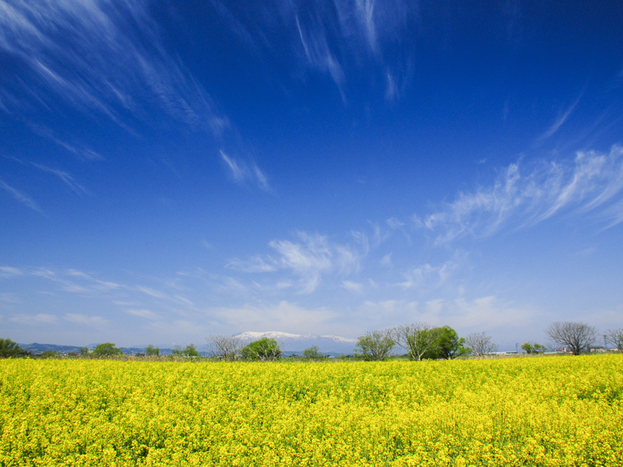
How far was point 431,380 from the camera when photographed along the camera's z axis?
15.7 m

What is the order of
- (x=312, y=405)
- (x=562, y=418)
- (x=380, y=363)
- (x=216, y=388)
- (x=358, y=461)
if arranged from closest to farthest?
1. (x=358, y=461)
2. (x=562, y=418)
3. (x=312, y=405)
4. (x=216, y=388)
5. (x=380, y=363)

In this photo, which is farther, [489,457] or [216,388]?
[216,388]

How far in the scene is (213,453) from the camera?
266 inches

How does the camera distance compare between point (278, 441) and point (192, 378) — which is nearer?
point (278, 441)

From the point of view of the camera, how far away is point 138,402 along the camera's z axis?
11277 millimetres

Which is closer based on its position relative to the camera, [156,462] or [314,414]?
[156,462]

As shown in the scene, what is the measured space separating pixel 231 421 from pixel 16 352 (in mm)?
48153

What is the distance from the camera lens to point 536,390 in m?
13.8

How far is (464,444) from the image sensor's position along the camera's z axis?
23.2 feet

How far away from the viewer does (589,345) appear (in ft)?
249

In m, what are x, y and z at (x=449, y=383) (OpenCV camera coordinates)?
(6.76, 7.50, 15.78)

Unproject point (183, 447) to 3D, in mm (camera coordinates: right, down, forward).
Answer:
(-3089, 5179, 7485)

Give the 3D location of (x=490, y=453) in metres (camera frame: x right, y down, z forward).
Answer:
(3.62, 4.53, 6.54)

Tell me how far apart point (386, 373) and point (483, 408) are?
828 centimetres

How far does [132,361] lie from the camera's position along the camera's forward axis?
20.7m

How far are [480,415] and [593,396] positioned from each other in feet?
30.9

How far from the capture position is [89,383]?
13261 mm

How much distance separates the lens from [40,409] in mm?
10459

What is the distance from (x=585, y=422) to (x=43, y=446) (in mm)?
12875

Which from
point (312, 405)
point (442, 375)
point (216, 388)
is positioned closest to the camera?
point (312, 405)

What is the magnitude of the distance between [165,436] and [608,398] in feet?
58.0

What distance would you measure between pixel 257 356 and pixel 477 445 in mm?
56059
